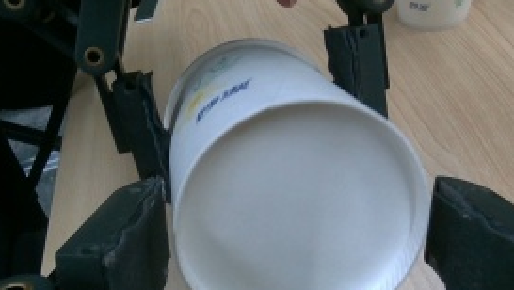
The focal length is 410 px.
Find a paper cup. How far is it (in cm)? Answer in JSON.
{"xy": [300, 196], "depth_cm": 9.3}
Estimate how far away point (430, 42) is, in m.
0.307
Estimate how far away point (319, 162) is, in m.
0.078
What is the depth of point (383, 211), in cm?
8.2
